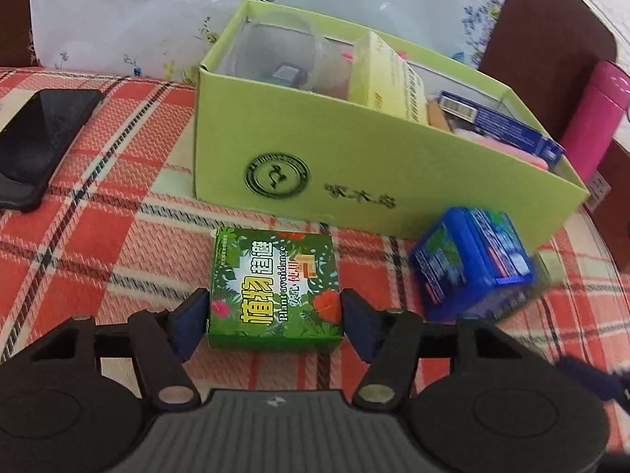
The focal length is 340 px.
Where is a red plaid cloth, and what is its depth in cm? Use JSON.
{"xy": [50, 269], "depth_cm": 15.3}
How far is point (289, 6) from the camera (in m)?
0.253
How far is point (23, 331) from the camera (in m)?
0.127
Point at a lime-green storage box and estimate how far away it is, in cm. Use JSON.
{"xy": [326, 159], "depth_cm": 17.6}
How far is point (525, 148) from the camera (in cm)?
19.9
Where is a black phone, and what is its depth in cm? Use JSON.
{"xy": [28, 145], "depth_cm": 19.9}
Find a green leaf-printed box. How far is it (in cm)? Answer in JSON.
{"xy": [275, 286], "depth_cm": 14.4}
